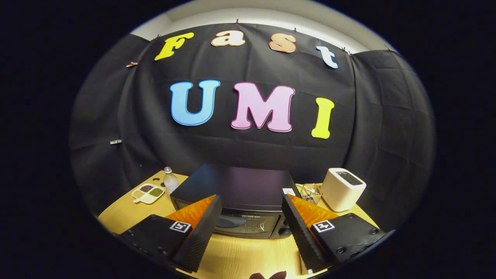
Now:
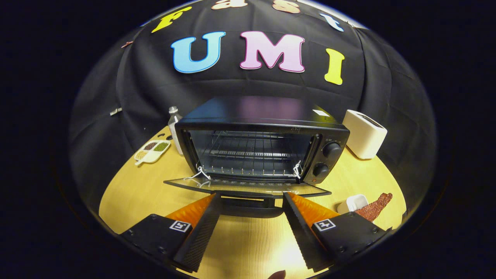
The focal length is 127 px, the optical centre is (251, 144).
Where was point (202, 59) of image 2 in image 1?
[197, 112]
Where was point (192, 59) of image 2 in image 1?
[188, 110]
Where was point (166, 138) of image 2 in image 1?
[161, 184]
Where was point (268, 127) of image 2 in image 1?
[235, 212]
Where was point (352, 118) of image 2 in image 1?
[332, 178]
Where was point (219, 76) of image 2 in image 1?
[211, 133]
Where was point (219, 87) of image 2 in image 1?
[211, 143]
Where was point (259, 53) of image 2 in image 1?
[249, 111]
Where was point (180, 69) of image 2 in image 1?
[177, 118]
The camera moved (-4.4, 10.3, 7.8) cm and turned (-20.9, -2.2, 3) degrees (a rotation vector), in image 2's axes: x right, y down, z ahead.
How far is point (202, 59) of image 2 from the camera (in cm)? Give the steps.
In image 1: (197, 112)
Lens distortion: too large to triangulate
Estimated depth ≈ 49.2 cm
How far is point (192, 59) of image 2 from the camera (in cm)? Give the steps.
In image 1: (188, 110)
Lens distortion: too large to triangulate
Estimated depth ≈ 48.2 cm
